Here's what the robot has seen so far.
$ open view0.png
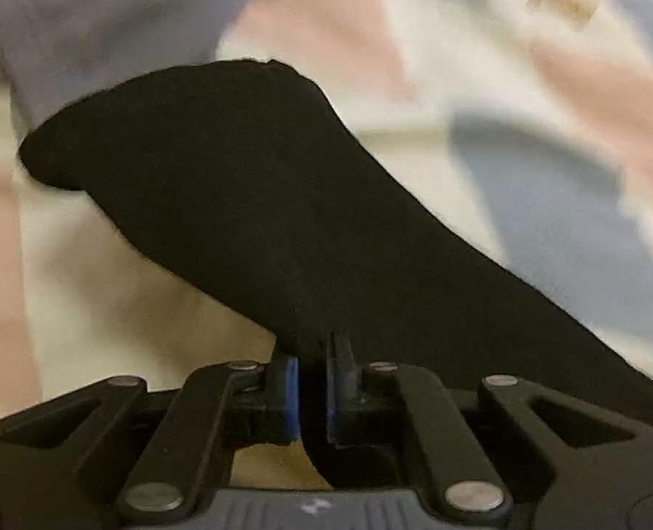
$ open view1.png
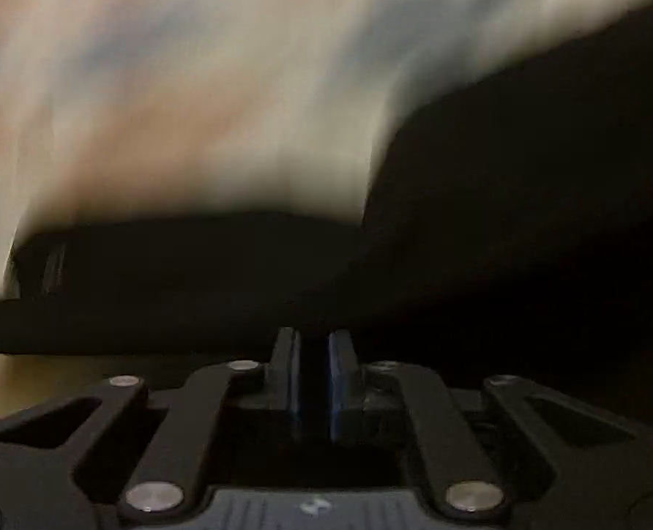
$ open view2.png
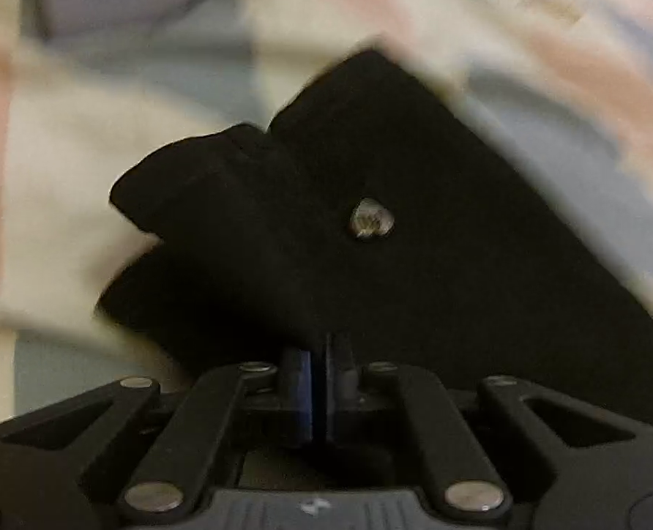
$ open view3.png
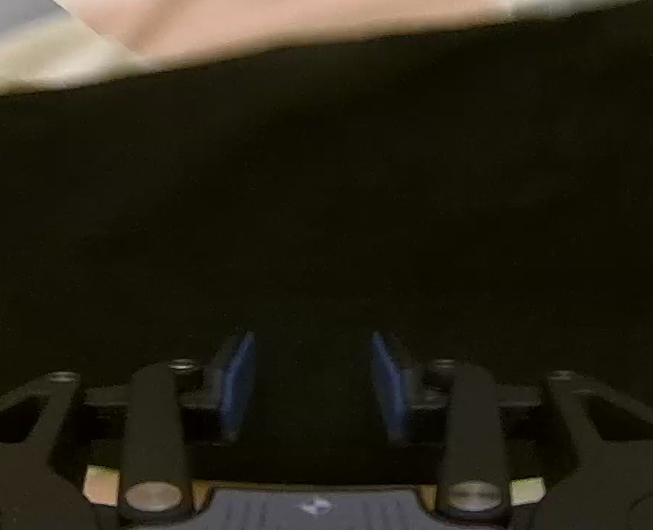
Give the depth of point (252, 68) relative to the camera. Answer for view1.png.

39.1 cm.

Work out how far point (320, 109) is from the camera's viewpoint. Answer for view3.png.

22.0 cm.

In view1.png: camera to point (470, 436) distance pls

7.8 cm.

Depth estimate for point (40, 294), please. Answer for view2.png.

17.4 cm.

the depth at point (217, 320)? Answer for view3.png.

21.1 cm.

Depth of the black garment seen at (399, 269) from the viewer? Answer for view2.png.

18.2 cm.

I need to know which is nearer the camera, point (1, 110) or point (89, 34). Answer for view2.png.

Point (1, 110).

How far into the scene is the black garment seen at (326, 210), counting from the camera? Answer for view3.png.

21.4 cm.

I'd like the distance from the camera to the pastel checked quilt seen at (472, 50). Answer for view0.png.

34.2 cm.

